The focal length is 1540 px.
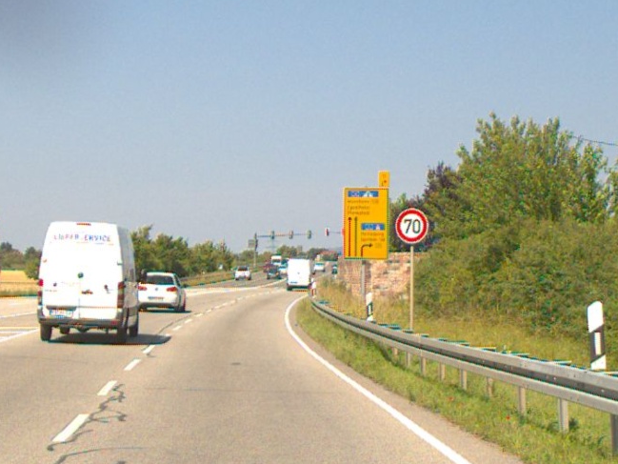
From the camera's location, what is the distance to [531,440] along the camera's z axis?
46.4 ft

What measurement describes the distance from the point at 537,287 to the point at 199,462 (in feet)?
77.0

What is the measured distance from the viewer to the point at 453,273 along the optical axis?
49026 mm

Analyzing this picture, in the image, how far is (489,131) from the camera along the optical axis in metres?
48.8

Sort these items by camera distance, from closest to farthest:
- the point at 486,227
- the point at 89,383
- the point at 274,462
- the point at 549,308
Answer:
1. the point at 274,462
2. the point at 89,383
3. the point at 549,308
4. the point at 486,227

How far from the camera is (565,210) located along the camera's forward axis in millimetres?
39504

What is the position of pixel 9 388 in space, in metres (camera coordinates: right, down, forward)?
(-4.05, 2.00, 20.66)

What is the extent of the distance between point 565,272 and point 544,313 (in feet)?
3.35

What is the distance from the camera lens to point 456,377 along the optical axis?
2349 centimetres

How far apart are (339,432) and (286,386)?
22.2ft

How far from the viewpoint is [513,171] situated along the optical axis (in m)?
47.4

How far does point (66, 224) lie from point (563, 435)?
21.1 meters

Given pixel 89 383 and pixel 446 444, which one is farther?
pixel 89 383

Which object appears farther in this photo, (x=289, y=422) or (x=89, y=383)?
(x=89, y=383)

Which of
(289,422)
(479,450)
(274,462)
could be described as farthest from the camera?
(289,422)

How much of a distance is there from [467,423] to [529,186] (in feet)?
100.0

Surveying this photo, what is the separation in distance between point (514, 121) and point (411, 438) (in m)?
44.1

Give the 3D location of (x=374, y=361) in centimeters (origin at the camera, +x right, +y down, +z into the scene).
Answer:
(123, 231, 2869)

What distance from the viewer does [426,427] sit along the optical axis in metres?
16.3

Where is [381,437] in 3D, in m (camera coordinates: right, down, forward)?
(0.72, 1.94, 15.17)

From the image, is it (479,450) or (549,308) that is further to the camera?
(549,308)

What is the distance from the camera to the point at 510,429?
15.4 meters

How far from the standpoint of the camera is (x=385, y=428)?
1618 cm
